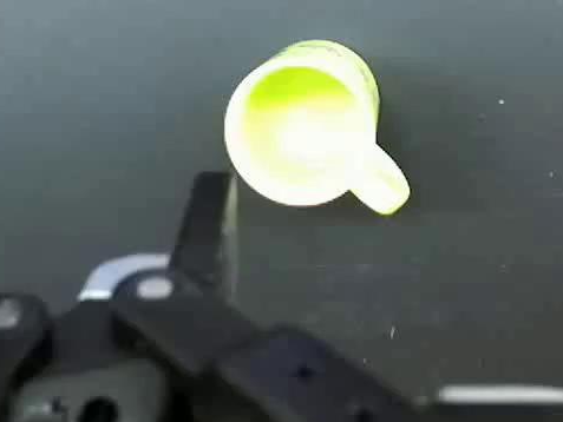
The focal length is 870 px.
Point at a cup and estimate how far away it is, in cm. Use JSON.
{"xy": [309, 158], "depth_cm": 58.3}
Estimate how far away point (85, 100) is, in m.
0.60
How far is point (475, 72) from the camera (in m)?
0.57
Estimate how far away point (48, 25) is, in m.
0.59
